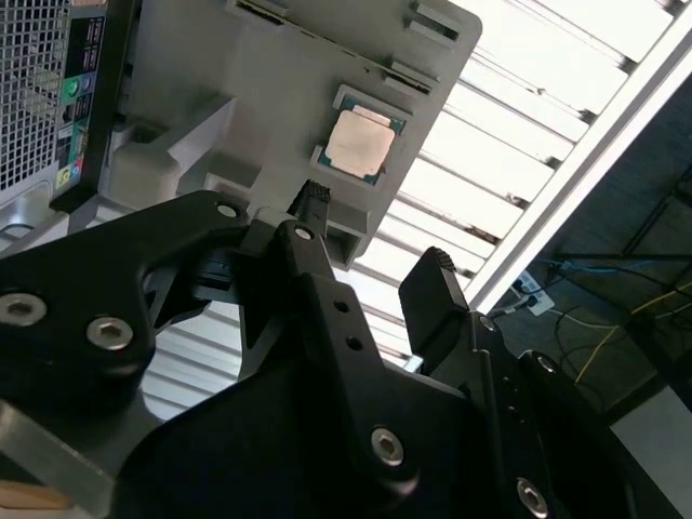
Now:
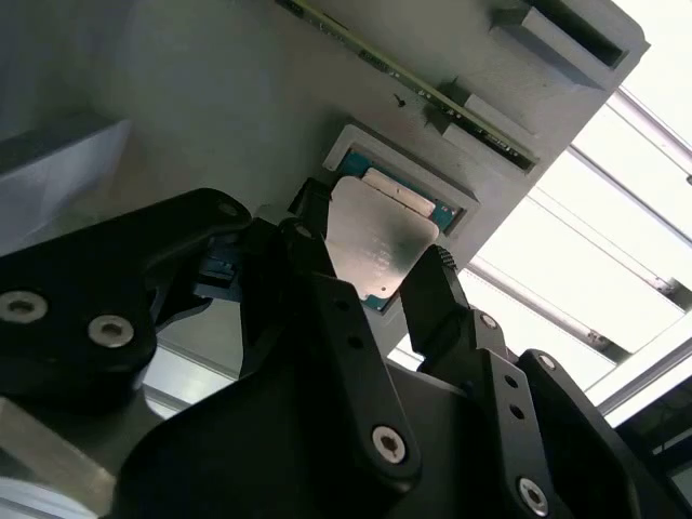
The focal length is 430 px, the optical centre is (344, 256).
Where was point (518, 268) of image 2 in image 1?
[449, 155]
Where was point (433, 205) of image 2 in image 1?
[389, 120]
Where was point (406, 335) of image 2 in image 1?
[392, 205]
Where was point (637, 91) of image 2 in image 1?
[490, 47]
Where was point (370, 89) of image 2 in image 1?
[351, 66]
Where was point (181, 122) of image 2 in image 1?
[261, 95]
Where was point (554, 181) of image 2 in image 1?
[457, 102]
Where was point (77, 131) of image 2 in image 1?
[218, 103]
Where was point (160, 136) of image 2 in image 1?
[251, 103]
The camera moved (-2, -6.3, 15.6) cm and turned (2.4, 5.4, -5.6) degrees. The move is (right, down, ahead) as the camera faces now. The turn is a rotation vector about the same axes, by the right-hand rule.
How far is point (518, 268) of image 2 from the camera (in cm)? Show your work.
Match in image 1: (449, 155)
Lens distortion: small
Without the rotation = (449, 155) rotated by (-2.4, -5.4, 5.6) degrees = (414, 184)
Shift in x = 414 - 518 = -104 px
Pixels from centre = 414 - 344 = 70 px
Depth = (focal length * move right - pixels from centre * move ahead) / shift = (430 * (-2) - 70 * 15.6) / (-104) = (-860 - 1092) / (-104) = -1952 / (-104) = 18.8 cm
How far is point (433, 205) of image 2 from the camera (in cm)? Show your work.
Match in image 1: (389, 120)
Lens distortion: small
Without the rotation = (389, 120) rotated by (-2.4, -5.4, 5.6) degrees = (360, 143)
Shift in x = 360 - 433 = -73 px
Pixels from centre = 360 - 344 = 16 px
Depth = (focal length * move right - pixels from centre * move ahead) / shift = (430 * (-2) - 16 * 15.6) / (-73) = (-860 - 249.6) / (-73) = -1109.6 / (-73) = 15.2 cm
